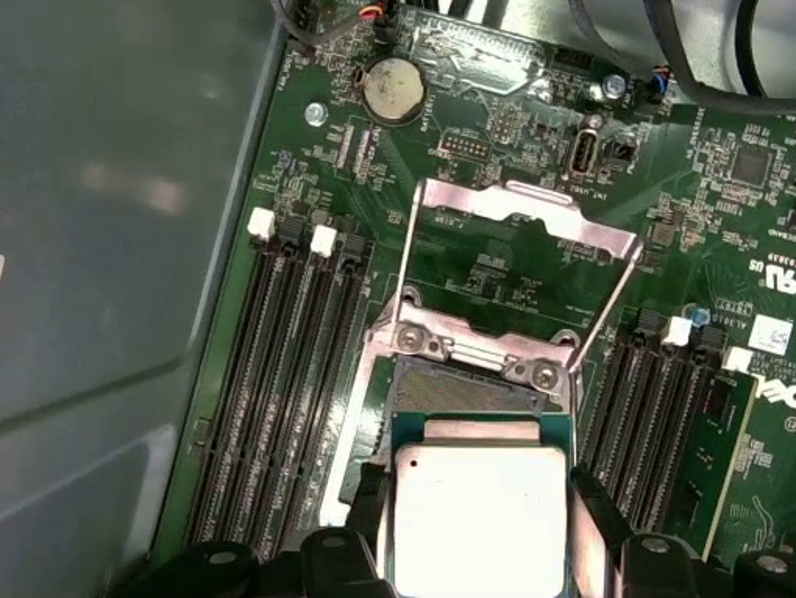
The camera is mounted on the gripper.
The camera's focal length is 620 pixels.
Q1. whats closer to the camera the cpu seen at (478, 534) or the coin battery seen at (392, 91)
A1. The cpu, I think.

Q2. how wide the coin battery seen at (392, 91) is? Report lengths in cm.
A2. 2.0 centimeters or so.

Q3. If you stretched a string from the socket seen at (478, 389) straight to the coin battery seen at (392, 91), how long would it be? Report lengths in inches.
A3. Approximately 4.1 inches.

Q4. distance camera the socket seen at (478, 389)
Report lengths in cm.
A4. About 20.9 centimeters from the camera.

